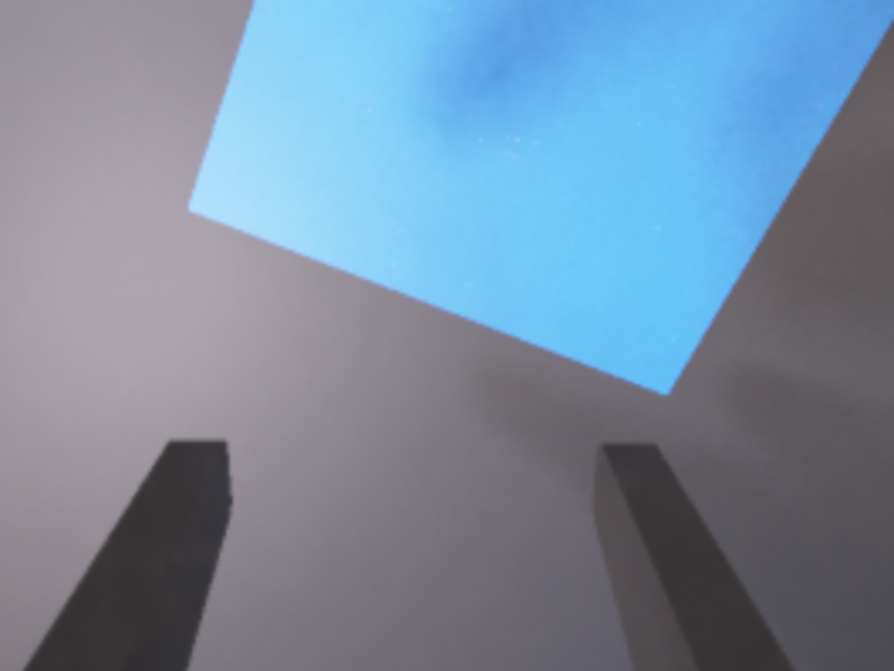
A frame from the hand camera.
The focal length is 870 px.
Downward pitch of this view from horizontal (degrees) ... 63
